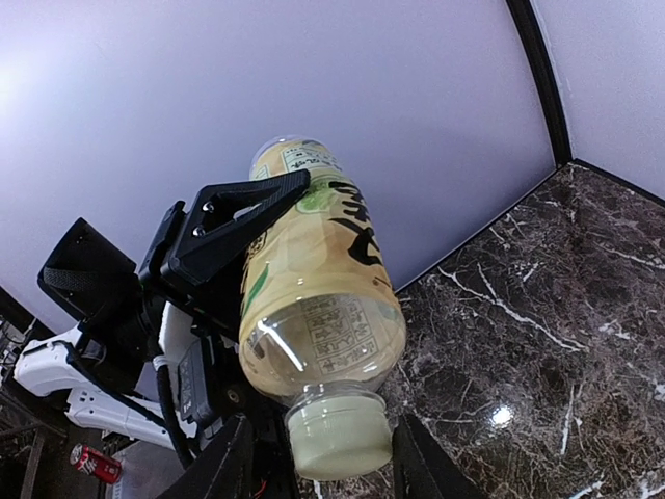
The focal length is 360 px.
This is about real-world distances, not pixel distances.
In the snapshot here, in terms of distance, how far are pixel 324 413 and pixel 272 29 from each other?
0.457 meters

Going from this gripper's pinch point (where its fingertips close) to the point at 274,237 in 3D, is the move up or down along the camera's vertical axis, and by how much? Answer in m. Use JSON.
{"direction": "up", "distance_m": 0.058}

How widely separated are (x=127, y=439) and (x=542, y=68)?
1.190m

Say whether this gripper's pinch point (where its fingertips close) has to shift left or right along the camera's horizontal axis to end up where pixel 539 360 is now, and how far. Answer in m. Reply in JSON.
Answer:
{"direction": "right", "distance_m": 0.273}

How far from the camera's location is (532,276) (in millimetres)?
465

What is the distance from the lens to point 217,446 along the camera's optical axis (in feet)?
0.238

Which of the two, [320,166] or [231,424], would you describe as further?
[320,166]

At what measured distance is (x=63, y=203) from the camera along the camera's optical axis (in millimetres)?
425

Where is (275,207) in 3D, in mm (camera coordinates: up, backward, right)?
(21, -169, -22)

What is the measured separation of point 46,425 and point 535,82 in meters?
3.811

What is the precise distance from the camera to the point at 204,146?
17.78 inches

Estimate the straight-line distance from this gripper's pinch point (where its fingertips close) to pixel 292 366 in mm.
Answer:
31

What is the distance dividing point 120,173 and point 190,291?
1.155ft

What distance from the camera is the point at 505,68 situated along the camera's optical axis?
503 mm

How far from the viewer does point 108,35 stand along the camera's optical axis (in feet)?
1.125

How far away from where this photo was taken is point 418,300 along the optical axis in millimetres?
564

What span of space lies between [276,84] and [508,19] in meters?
0.416

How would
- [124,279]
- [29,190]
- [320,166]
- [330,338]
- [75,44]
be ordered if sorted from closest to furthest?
[330,338], [320,166], [124,279], [75,44], [29,190]

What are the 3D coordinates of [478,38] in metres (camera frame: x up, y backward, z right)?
(0.341, -0.469, 0.252)

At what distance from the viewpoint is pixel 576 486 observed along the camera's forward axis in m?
0.249

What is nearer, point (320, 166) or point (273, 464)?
point (320, 166)

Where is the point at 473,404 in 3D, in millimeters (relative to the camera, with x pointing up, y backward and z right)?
(-194, -390, 189)

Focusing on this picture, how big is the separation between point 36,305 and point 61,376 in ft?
0.920

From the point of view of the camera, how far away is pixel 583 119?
0.497 meters

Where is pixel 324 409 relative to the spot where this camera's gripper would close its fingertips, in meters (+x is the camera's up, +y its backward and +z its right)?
(0.006, -0.003, 0.000)

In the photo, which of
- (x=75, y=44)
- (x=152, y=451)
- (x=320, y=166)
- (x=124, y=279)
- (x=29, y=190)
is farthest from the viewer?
(x=152, y=451)

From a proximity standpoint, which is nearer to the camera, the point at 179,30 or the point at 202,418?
the point at 202,418
